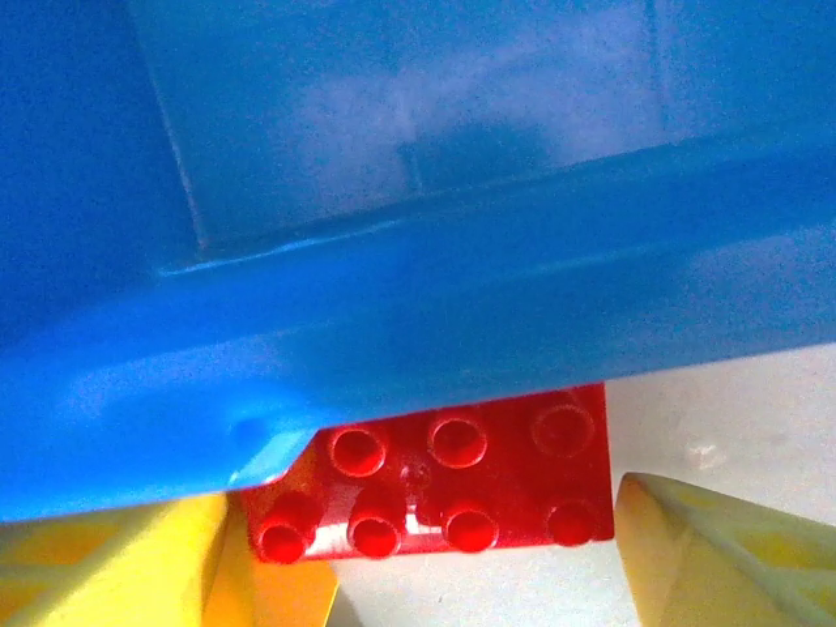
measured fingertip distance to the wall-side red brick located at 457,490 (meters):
0.011
